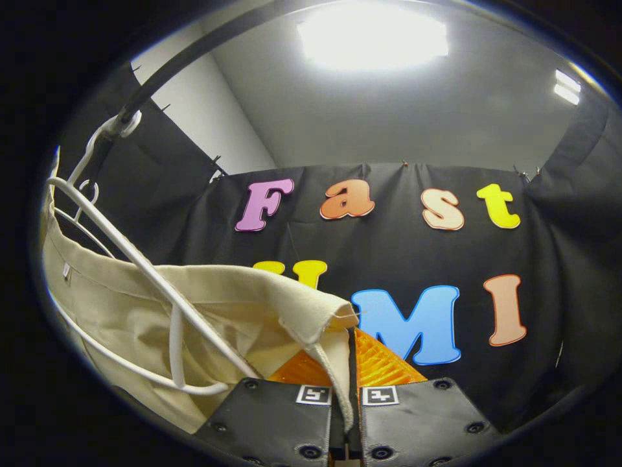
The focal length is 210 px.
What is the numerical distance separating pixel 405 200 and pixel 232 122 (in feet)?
6.944

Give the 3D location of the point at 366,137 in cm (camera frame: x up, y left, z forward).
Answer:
(119.6, -56.0, 199.7)

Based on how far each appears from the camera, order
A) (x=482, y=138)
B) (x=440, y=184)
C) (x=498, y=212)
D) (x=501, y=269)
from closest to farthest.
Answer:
(x=501, y=269) → (x=498, y=212) → (x=440, y=184) → (x=482, y=138)

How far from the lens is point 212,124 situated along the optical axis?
1709 mm

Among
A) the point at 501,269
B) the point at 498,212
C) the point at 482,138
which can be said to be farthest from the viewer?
the point at 482,138

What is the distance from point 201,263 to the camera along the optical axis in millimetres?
850

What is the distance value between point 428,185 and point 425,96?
4.804ft

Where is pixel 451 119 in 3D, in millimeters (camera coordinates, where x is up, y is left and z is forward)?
(1362, -1357, 1452)

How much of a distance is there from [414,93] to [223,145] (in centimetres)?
199.6

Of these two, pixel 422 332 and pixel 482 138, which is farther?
pixel 482 138

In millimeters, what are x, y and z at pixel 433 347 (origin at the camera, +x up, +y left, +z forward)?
(-378, -333, 434)

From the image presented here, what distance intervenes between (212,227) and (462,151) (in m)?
2.553

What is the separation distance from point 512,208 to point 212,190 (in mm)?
1581

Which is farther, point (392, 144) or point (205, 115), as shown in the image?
point (392, 144)

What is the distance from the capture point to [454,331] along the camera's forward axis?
1.432 feet

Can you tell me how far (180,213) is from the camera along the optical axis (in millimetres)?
1006

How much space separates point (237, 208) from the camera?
100.5cm

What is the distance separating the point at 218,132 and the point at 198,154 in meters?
1.011

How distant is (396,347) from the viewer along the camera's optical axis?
47.6 centimetres

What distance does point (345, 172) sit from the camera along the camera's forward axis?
3.145 feet

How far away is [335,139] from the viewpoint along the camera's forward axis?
2122 mm

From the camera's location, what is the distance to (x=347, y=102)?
1631 mm

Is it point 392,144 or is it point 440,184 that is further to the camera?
point 392,144
